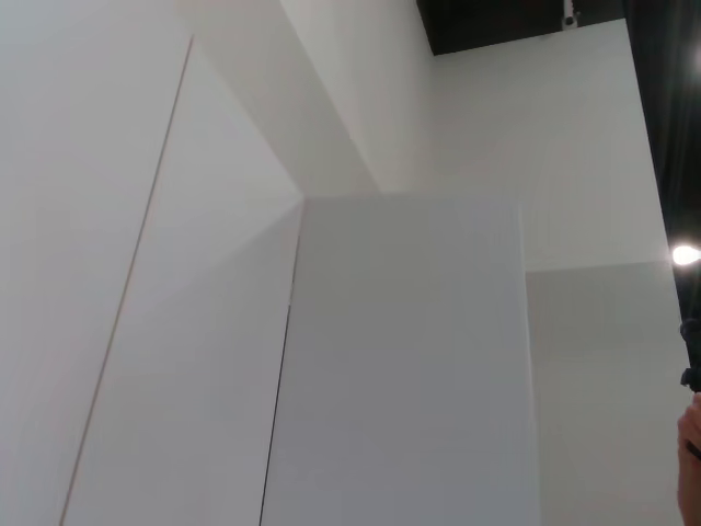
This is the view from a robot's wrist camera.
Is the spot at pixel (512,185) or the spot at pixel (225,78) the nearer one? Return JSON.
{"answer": "spot at pixel (225,78)"}
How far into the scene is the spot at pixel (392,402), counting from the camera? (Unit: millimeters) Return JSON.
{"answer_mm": 996}
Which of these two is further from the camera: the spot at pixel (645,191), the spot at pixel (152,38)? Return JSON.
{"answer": "spot at pixel (645,191)"}
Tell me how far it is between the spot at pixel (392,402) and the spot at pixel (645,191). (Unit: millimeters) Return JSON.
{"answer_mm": 1467}
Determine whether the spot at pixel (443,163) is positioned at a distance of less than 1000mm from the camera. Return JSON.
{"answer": false}
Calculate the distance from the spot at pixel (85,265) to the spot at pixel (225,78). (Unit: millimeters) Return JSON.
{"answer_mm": 460}
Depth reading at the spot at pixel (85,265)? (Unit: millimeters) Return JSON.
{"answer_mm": 665}
